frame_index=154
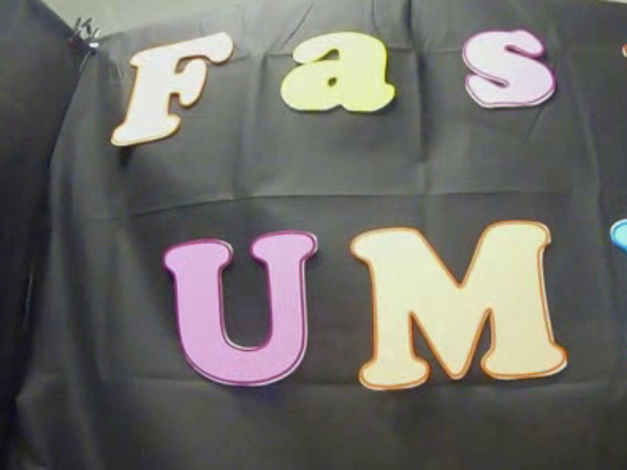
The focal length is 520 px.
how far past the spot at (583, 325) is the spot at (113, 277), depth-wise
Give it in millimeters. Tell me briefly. Around 181 mm deeper.
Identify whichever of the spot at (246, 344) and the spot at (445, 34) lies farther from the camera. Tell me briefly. The spot at (445, 34), by depth.
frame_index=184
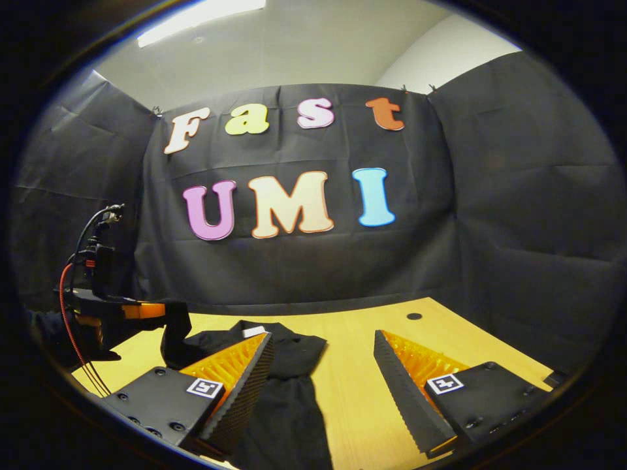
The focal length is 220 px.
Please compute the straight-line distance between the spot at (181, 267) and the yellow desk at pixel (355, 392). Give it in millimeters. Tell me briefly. 970 mm
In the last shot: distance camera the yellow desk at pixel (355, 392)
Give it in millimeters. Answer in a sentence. It's 301 mm away.
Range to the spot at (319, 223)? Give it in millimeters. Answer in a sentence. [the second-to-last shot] I'd say 948 mm.
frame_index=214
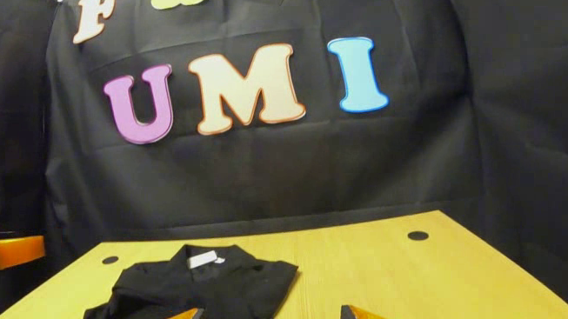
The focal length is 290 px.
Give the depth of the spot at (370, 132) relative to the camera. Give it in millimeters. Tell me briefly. 952 mm or so.
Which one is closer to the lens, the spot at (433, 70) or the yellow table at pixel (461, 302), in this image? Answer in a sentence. The yellow table at pixel (461, 302) is closest.
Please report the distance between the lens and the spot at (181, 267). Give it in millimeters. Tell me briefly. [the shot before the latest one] Close to 906 mm.
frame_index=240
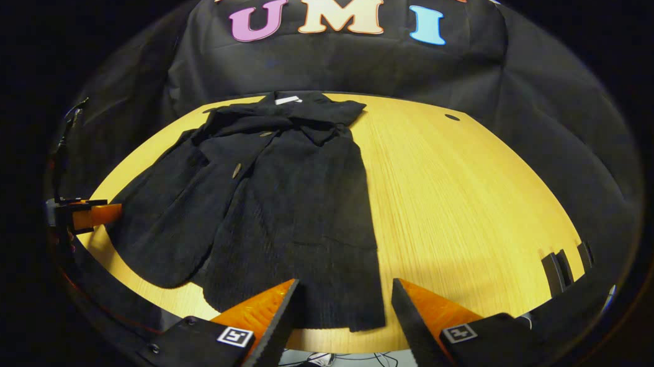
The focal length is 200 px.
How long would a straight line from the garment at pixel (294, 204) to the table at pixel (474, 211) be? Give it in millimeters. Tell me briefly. Best guess: 224 mm.
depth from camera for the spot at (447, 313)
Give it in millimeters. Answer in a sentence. It's 72 mm away.
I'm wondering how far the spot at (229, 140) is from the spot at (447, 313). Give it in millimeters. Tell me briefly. Straight line: 384 mm.
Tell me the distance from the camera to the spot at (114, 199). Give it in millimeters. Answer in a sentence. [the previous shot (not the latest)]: I'd say 946 mm.
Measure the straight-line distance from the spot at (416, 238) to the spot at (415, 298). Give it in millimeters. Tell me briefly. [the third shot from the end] Looks like 348 mm.
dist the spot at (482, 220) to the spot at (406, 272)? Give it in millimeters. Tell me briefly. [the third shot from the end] Best guess: 492 mm.
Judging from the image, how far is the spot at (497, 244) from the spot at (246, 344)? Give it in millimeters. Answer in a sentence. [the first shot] They're about 485 mm apart.
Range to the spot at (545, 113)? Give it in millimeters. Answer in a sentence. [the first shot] The depth is 960 mm.
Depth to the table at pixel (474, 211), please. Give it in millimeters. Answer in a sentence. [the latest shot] It's roughly 212 mm from the lens.
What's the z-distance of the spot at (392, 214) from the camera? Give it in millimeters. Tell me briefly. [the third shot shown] 991 mm, roughly.
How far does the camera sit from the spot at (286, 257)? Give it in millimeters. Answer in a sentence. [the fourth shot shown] The camera is 162 mm from the spot at (286, 257).
